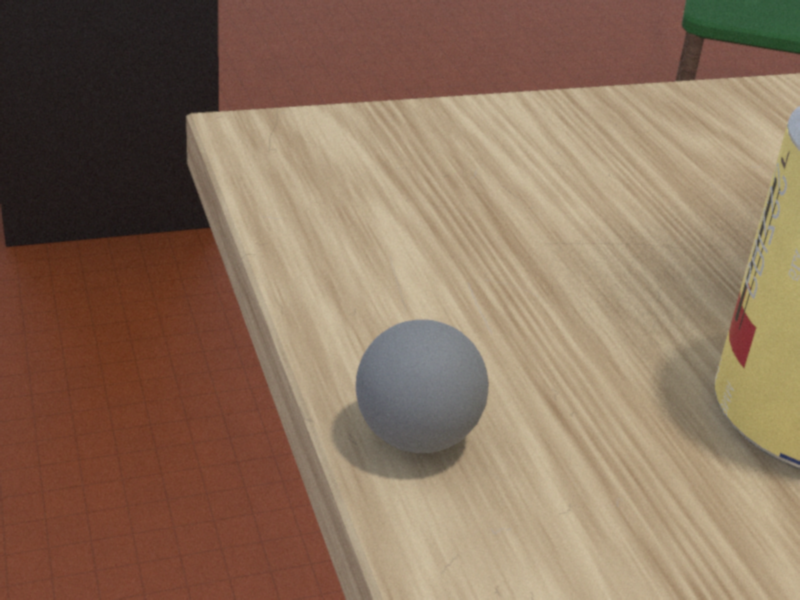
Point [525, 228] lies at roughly 51.8 centimetres from the camera.
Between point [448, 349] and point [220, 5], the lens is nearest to point [448, 349].
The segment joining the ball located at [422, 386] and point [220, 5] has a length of 299.6 centimetres.
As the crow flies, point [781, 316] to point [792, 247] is 2.4 centimetres.
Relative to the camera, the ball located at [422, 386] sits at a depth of 36.5 centimetres.
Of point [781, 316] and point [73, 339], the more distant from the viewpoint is point [73, 339].
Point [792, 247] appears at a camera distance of 36.7 centimetres.
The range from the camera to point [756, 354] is 39.2 centimetres.
